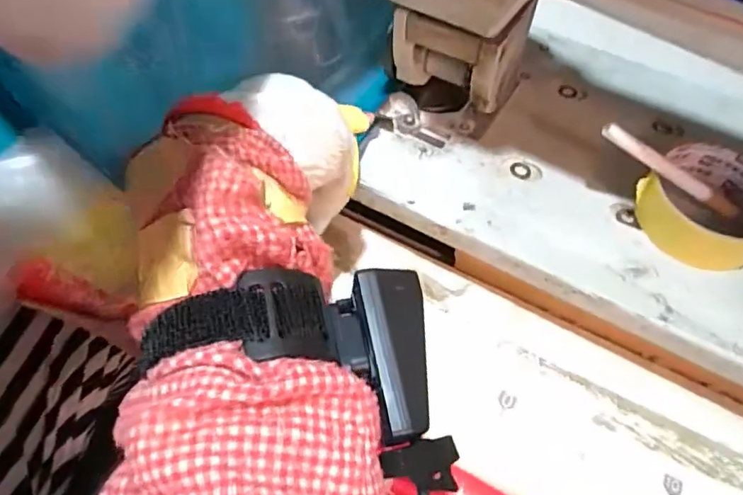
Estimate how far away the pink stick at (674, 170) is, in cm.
32.2
